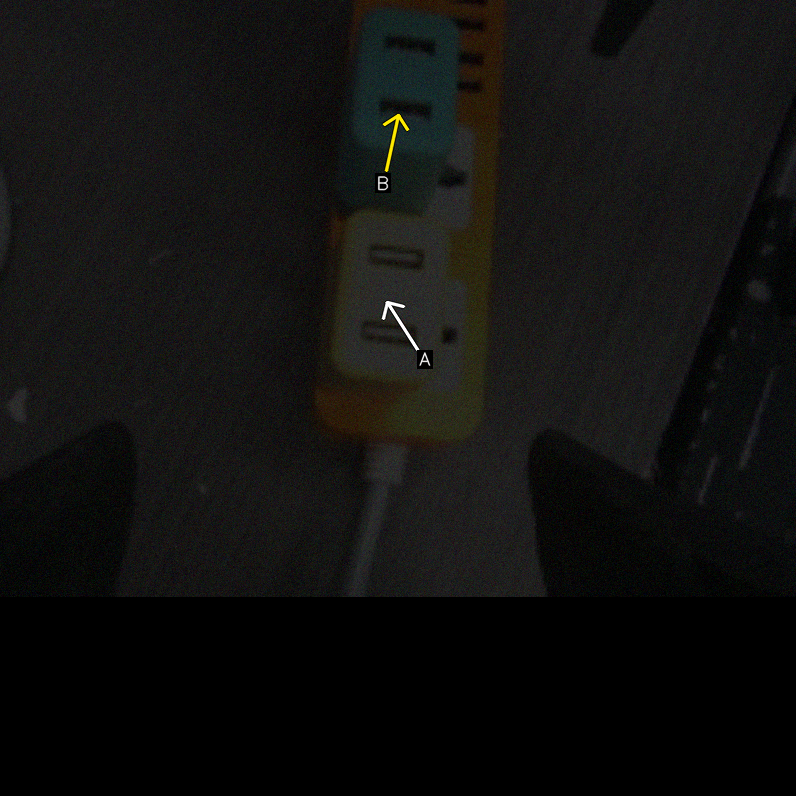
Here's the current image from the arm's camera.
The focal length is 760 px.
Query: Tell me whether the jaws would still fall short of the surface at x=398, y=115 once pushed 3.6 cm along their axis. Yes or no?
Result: yes
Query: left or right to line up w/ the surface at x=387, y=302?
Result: Right, no doubt.
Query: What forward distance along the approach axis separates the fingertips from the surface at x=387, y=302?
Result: 3.7 cm more.
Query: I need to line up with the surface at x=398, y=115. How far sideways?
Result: That's 1.6 cm to the right.
